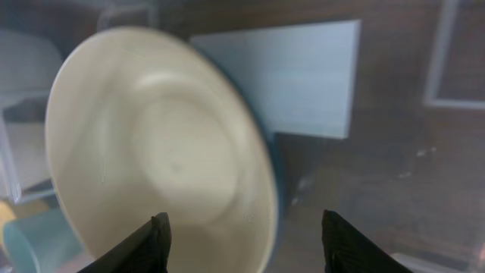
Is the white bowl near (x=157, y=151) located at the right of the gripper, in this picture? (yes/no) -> No
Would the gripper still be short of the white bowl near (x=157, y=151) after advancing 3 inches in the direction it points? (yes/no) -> Yes
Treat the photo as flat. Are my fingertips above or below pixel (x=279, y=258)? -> Above
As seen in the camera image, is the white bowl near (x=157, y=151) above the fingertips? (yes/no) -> Yes
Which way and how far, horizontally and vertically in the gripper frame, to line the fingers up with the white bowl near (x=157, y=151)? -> 3.0 inches to the left; 1.4 inches down
